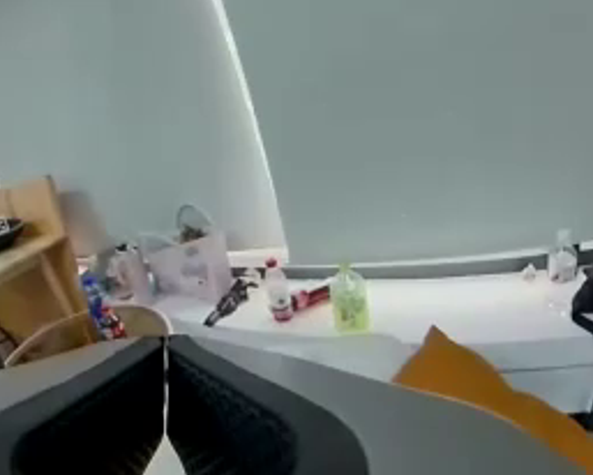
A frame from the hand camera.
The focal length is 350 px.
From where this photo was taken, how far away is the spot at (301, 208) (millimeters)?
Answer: That's 1139 millimeters.
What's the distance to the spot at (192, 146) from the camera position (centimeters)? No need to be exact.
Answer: Its depth is about 116 centimeters.
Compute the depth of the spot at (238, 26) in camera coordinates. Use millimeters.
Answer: Its depth is about 909 millimeters.
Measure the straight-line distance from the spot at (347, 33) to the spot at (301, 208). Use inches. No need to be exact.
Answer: Roughly 21 inches in a straight line.
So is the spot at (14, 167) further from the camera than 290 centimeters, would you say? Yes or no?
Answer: no
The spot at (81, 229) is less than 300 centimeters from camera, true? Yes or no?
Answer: yes
